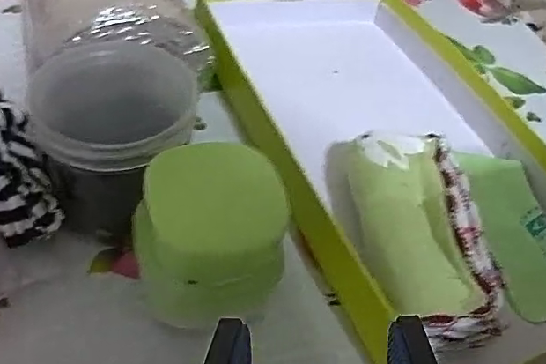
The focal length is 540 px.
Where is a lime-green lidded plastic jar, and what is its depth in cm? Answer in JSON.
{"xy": [211, 237], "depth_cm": 17.0}
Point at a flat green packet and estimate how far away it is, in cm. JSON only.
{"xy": [528, 246], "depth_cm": 27.3}
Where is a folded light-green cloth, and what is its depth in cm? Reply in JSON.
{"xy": [409, 224], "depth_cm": 22.8}
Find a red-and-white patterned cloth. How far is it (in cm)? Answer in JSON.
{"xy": [462, 211], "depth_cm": 23.2}
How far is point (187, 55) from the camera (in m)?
0.258
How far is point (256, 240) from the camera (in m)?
0.174
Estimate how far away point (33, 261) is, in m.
0.194
